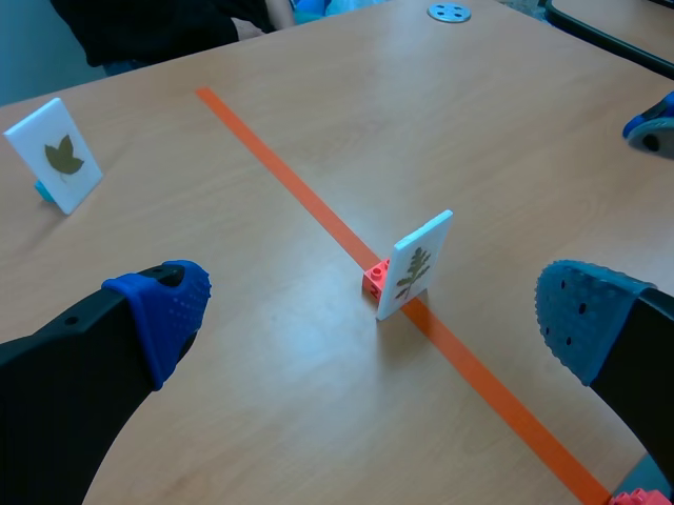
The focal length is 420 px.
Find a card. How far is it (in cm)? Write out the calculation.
Position in the image: (45, 139)
Edge pixels: (31, 115), (86, 195)
Apparent span = √((86 - 31)² + (195 - 115)²) = 97 px
True span ≈ 8.3 cm
Distance from the camera = focal length · true span / apparent span = 420 · 8.3 / 97 = 35.9 cm
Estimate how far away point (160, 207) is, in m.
0.398
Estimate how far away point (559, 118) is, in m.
0.503
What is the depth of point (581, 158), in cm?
46.1
